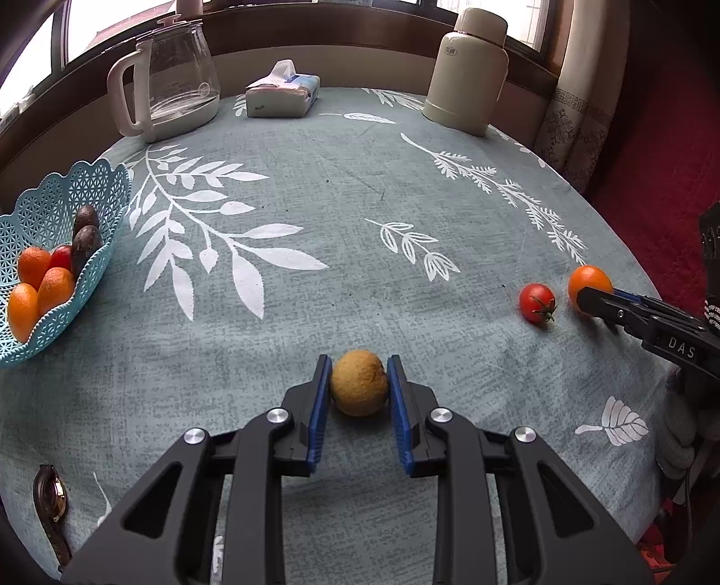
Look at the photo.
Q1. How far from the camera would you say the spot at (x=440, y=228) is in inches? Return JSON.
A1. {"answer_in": 8.2}

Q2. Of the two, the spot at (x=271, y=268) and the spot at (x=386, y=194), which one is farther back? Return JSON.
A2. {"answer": "spot at (x=386, y=194)"}

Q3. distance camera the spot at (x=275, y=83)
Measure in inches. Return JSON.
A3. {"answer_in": 12.0}

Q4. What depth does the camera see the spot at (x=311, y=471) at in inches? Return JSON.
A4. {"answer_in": 2.5}

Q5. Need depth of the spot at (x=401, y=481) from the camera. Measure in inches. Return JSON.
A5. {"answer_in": 3.9}

